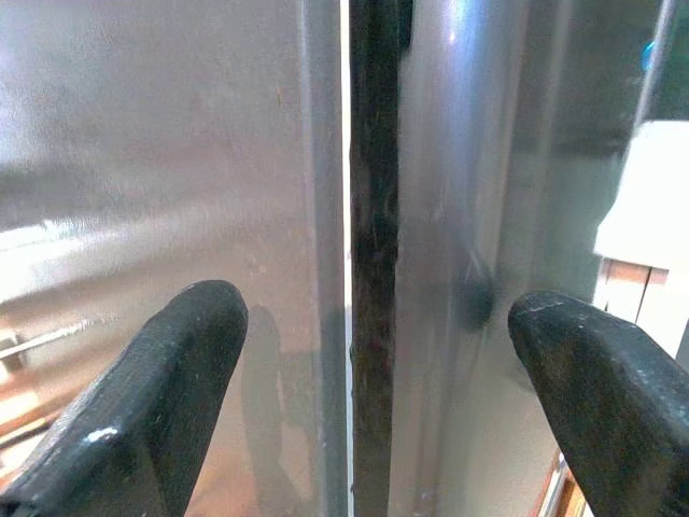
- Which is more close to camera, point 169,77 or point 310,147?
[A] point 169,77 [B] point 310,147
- B
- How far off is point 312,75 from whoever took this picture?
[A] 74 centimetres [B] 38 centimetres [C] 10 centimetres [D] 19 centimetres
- C
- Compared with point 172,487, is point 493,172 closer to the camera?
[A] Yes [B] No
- B
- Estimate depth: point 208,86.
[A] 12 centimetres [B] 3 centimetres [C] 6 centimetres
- A
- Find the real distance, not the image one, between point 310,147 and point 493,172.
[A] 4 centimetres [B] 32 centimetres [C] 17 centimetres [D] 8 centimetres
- A
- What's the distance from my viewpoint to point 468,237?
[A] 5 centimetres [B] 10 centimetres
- B
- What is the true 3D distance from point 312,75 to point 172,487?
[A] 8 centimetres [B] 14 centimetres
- A
